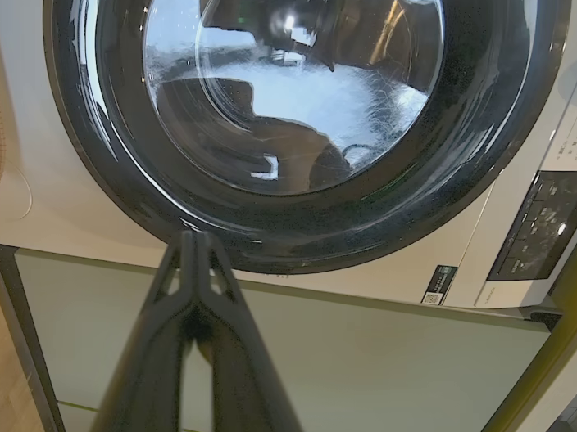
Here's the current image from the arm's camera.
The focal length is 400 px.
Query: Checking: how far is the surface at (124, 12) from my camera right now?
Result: 37.0 centimetres.
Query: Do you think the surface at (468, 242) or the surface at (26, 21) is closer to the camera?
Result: The surface at (26, 21).
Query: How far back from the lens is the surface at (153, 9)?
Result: 38.6 centimetres.
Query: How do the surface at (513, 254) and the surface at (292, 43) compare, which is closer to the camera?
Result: The surface at (292, 43).
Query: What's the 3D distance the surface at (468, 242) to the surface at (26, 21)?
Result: 56.1 centimetres.
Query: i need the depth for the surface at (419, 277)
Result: 54.0 centimetres.
